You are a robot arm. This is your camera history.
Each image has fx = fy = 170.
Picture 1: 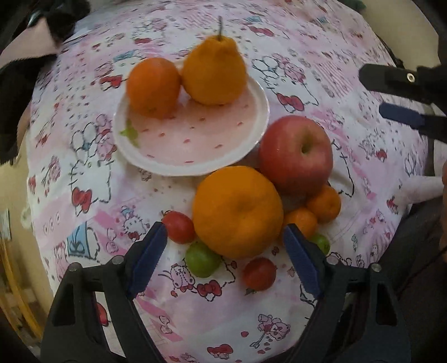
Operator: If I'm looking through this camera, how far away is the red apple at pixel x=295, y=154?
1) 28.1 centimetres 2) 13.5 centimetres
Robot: 2
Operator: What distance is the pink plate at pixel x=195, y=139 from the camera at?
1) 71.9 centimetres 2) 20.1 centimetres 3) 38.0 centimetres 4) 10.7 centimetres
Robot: 2
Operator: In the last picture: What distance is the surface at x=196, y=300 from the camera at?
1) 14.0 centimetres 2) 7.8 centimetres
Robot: 1
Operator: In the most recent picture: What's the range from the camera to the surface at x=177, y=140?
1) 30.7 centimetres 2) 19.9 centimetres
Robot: 2
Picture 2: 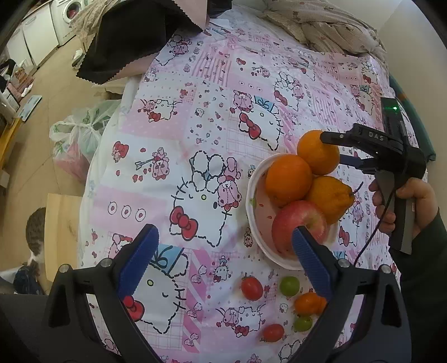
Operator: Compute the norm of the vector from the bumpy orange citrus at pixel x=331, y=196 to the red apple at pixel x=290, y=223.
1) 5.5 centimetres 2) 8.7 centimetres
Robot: 2
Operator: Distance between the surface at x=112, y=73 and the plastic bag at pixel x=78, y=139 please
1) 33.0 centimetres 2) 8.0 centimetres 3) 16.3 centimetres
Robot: 1
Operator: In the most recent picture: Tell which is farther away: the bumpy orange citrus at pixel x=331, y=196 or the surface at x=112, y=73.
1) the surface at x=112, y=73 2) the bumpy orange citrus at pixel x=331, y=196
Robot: 1
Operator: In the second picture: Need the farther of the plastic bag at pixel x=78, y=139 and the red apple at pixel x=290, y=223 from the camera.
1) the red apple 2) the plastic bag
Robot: 2
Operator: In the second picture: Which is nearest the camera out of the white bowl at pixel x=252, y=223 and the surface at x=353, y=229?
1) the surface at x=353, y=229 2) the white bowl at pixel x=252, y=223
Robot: 2
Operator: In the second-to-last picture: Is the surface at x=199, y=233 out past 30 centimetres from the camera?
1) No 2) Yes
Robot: 1
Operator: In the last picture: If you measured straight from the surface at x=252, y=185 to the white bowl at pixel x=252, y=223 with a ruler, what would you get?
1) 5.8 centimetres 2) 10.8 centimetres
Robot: 1
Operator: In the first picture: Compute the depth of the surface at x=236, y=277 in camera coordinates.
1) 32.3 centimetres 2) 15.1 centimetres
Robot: 2
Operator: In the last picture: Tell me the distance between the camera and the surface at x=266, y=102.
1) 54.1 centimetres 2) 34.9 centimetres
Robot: 2
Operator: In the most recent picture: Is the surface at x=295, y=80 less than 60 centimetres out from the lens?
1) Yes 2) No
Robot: 1
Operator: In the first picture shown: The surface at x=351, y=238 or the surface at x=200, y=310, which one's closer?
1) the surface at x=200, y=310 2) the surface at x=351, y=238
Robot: 1
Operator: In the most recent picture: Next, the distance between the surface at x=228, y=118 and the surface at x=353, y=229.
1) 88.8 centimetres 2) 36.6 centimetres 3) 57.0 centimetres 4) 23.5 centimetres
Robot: 2
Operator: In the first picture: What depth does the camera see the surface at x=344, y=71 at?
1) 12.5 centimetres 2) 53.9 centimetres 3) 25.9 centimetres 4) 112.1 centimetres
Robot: 3
